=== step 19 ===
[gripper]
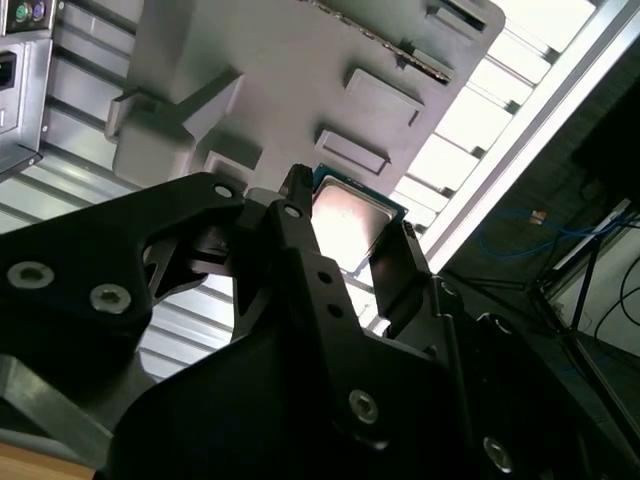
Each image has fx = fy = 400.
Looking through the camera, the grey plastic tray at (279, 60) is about 0.274 m away.
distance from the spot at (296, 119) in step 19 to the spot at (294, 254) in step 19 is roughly 0.224 m
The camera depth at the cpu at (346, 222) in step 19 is 0.147 m.
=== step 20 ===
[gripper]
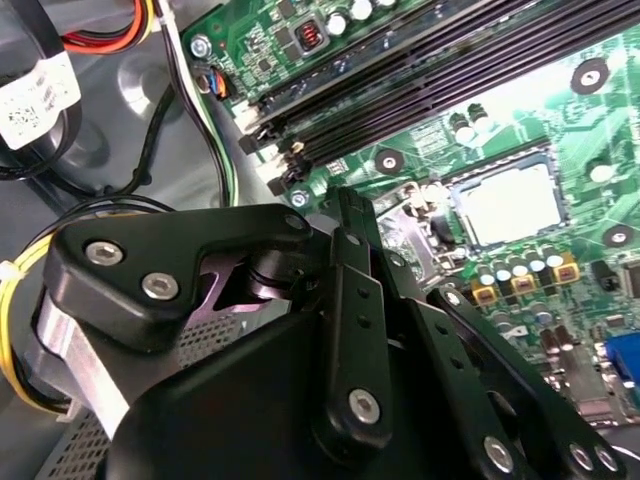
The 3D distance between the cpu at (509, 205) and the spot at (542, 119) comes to 0.035 m.
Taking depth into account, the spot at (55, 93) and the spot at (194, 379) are 0.079 m apart.
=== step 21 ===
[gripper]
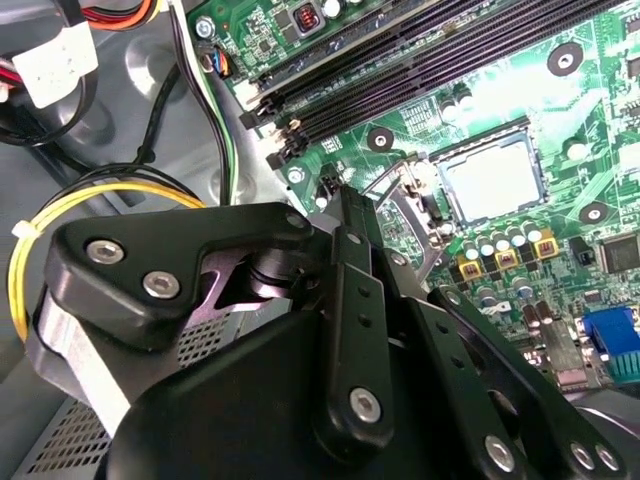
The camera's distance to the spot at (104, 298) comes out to 0.068 m.
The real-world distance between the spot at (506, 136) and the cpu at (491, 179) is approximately 0.019 m.
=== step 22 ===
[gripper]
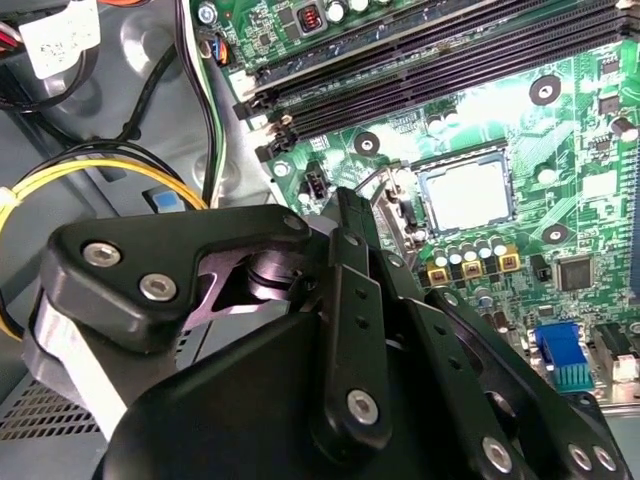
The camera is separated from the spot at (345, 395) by 0.066 m.
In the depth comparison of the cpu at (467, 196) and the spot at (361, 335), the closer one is the spot at (361, 335).
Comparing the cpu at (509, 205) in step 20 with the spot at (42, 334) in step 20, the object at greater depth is the cpu at (509, 205) in step 20.
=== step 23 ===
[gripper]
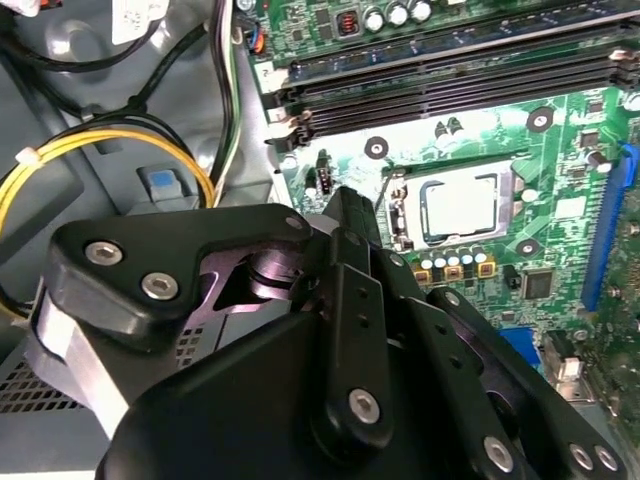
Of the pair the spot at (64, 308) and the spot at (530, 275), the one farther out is the spot at (530, 275).
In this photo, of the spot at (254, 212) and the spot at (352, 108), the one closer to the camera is the spot at (254, 212).
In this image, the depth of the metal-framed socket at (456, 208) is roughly 0.205 m.
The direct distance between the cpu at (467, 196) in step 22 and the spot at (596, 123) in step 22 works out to 0.059 m.
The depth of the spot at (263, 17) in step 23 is 0.164 m.
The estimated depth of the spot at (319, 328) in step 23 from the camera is 0.086 m.
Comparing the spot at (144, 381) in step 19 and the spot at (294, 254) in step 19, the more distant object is the spot at (294, 254) in step 19.
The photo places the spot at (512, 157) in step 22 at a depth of 0.177 m.
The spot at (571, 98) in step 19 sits 0.286 m from the camera.
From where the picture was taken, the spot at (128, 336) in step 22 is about 0.071 m away.
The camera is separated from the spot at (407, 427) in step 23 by 0.072 m.
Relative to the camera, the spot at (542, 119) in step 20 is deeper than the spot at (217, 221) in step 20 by 0.050 m.
